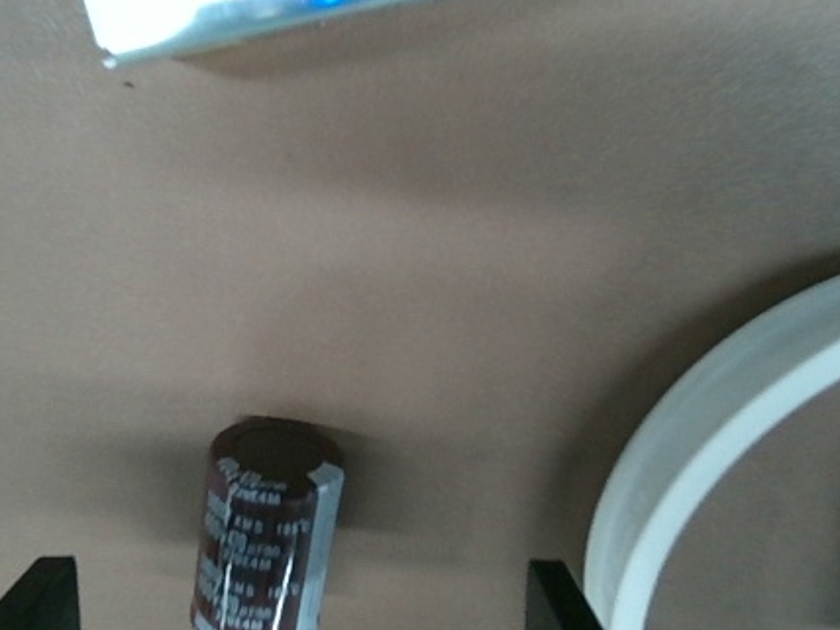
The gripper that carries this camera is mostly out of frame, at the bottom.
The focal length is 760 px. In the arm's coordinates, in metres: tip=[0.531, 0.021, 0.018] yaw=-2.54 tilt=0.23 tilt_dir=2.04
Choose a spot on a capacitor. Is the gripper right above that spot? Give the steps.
Capacitor: at (275, 472)
Where the gripper would land: (302, 601)
Gap right in the image ≈ -0.005 m
Gap up in the image ≈ 0.030 m
Image right, in the arm's axes = (cos(yaw), sin(yaw)) = (cos(-2.54), sin(-2.54)) = (-0.824, -0.566)
Image up, in the arm's axes = (-sin(yaw), cos(yaw)) = (0.566, -0.824)
Move = gap right × image right + gap up × image up = -0.005 × (-0.824, -0.566) + 0.030 × (0.566, -0.824) = (0.021, -0.022) m
Goal = tip + move = (0.531, 0.021) + (0.021, -0.022) = (0.552, -0.001) m
Length of the move = √(0.021² + (-0.022)²) = 0.030 m
Lined up (within 0.02 m)? 0.030 ≥ 0.02, so no
